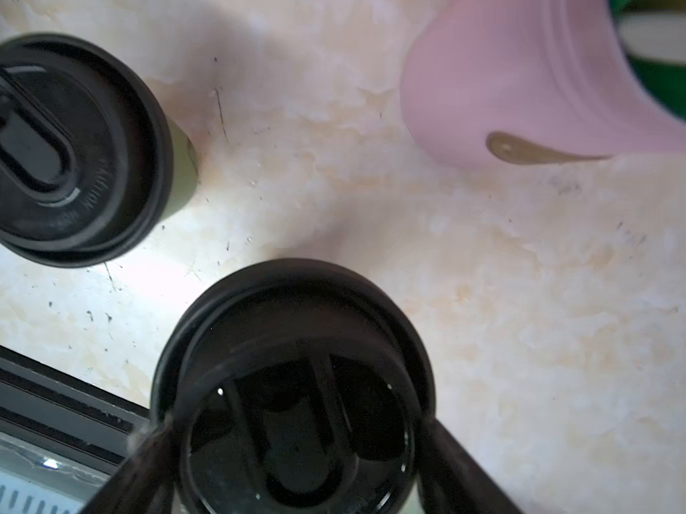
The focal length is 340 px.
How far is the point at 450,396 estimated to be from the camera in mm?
299

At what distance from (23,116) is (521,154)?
21.7cm

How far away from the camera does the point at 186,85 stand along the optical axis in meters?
0.221

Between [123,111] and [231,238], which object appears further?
[231,238]

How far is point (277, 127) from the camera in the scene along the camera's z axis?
23.7cm

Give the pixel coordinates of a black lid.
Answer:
[292,314]

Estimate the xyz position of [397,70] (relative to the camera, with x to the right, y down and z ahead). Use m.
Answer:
(0.037, -0.125, 0.244)

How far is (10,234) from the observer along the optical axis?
11.3cm

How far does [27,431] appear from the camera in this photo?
0.805 ft

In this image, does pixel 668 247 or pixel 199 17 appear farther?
pixel 668 247

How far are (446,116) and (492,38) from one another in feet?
0.190

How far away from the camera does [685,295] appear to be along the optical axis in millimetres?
314

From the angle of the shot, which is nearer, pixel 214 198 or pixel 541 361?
pixel 214 198

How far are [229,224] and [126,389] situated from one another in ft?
0.502

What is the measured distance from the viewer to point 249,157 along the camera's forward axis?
9.35 inches

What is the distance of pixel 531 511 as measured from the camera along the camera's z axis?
1.089ft

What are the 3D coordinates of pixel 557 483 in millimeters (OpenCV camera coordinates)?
(184, 185, 331)

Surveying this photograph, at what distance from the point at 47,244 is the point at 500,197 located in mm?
283
